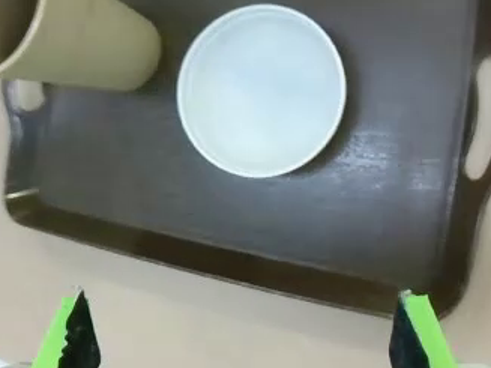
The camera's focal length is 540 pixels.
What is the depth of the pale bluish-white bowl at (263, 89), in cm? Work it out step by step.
True span: about 11.6 cm
Edge pixels: (176, 90), (346, 90)
Span in the image = 346 - 176 = 170 px
Depth = focal length * true span / span in the image = 540 * 11.6 / 170 = 36.8 cm
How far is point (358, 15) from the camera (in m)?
0.383
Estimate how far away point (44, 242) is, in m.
0.479
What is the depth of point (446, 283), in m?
0.350
